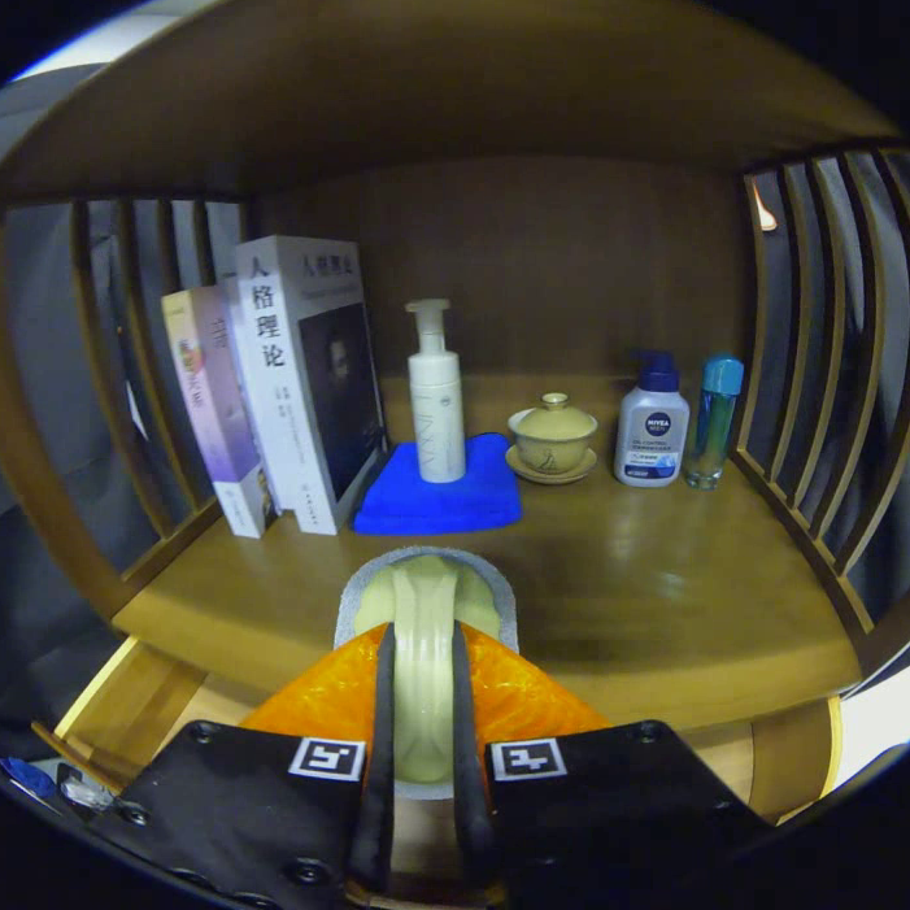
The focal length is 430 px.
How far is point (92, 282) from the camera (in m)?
0.213
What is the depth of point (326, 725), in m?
0.078
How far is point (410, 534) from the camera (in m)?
0.341
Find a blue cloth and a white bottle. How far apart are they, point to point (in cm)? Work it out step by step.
Blue cloth: at (413, 509), depth ≈ 34.7 cm
White bottle: at (656, 408), depth ≈ 32.0 cm
Difference in the image plane ≈ 22.6 cm
Depth difference = 34.7 − 32.0 = 2.7 cm
Total distance = √(difference in the image plane² + depth difference²) = √(22.6² + 2.7²) = 22.8 cm
